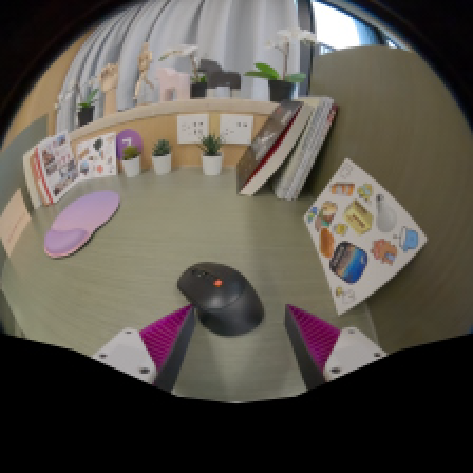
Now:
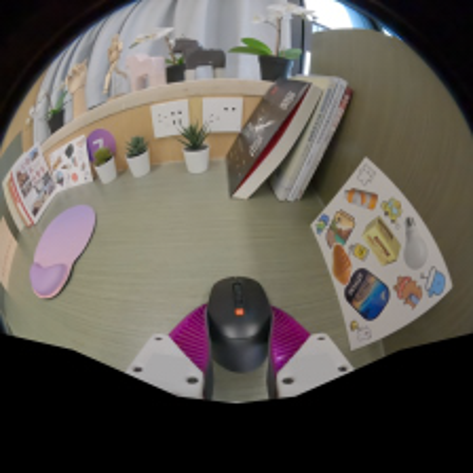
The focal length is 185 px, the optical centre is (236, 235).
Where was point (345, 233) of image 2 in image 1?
[329, 217]
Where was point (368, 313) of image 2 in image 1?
[350, 277]
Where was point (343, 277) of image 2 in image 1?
[328, 252]
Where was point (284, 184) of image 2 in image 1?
[282, 185]
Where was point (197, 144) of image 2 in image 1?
[213, 151]
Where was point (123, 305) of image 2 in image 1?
[138, 260]
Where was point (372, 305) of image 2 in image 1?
[353, 269]
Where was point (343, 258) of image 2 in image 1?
[327, 237]
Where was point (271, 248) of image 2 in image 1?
[268, 229]
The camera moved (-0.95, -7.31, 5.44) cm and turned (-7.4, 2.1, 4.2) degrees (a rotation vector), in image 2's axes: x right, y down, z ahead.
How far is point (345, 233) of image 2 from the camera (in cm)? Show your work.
In image 1: (329, 217)
Lens distortion: too large to triangulate
Depth ~ 22.3 cm
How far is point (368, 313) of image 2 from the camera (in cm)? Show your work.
In image 1: (350, 277)
Lens distortion: too large to triangulate
Depth ~ 15.8 cm
